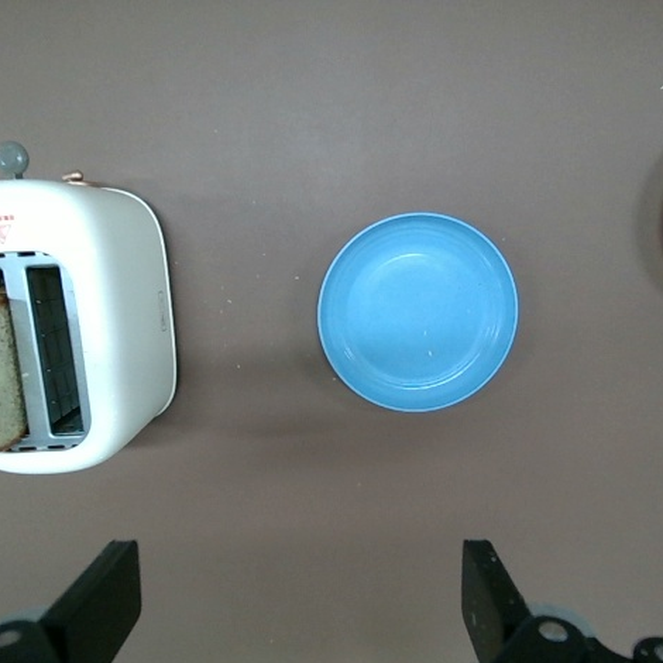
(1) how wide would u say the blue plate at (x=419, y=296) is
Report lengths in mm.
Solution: I'd put it at 198 mm.
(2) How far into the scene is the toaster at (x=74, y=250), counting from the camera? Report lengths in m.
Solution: Roughly 0.389 m from the viewpoint.
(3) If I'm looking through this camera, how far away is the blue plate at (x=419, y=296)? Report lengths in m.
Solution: I'd say 0.554 m.
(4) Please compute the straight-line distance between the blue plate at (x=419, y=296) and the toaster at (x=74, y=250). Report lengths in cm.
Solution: Best guess: 31.8 cm.
